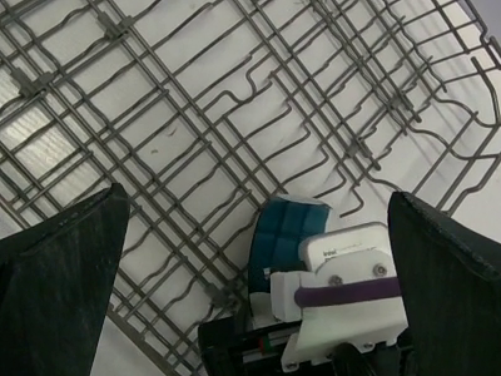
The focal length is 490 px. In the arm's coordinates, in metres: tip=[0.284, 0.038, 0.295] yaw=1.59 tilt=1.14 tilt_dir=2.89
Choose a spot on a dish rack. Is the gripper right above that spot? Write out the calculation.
Dish rack: pixel (201, 24)
Where the gripper would land: (93, 219)
Offset right in the image ≈ 0.080 m
Offset up in the image ≈ 0.181 m
Image right, in the arm's axes = (cos(yaw), sin(yaw)) = (cos(1.59), sin(1.59)) = (-0.019, 1.000)
Image up, in the arm's axes = (-sin(yaw), cos(yaw)) = (-1.000, -0.019)
Move = offset right × image right + offset up × image up = 0.080 × (-0.019, 1.000) + 0.181 × (-1.000, -0.019) = (-0.183, 0.077) m
Goal = tip + move = (0.284, 0.038) + (-0.183, 0.077) = (0.101, 0.115) m
Length of the move = √((-0.183)² + 0.077²) = 0.199 m
Lined up (within 0.02 m)? 0.199 ≥ 0.02, so no
